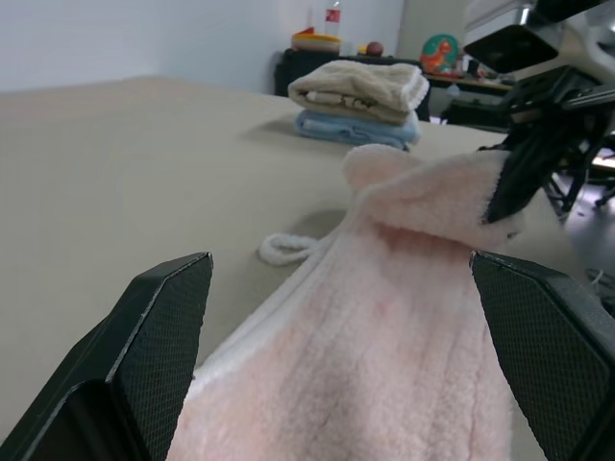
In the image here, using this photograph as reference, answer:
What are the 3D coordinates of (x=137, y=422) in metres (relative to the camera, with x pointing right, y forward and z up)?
(-0.028, 0.062, -0.031)

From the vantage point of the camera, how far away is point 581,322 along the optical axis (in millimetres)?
63

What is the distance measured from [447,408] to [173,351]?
0.112 m

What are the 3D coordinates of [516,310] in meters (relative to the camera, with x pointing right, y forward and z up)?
(0.045, 0.080, -0.017)

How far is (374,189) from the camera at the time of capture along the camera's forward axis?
0.239 m

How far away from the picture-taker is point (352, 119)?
492 mm

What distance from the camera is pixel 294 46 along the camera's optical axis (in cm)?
118.7

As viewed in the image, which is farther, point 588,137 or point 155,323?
point 588,137

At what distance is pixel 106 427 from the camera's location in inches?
2.28

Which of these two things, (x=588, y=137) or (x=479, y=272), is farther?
(x=588, y=137)

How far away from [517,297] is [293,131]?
490 millimetres

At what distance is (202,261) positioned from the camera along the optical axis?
9.6cm

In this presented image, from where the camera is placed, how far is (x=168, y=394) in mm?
73

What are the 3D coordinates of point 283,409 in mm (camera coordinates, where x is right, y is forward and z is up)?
(-8, 134, -63)

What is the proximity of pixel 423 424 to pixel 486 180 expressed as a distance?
0.476ft

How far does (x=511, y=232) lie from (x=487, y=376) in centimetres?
10.5

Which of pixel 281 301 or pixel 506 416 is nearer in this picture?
pixel 506 416

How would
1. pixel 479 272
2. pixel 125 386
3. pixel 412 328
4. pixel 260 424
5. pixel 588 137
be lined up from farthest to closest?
pixel 588 137 → pixel 412 328 → pixel 260 424 → pixel 479 272 → pixel 125 386

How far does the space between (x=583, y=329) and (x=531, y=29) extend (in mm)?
205

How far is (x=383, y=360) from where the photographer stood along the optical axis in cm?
15.8

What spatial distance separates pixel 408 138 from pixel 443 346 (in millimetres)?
367

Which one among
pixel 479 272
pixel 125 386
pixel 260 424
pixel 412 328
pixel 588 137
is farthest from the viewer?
pixel 588 137

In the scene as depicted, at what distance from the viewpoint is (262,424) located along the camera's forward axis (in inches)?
5.08
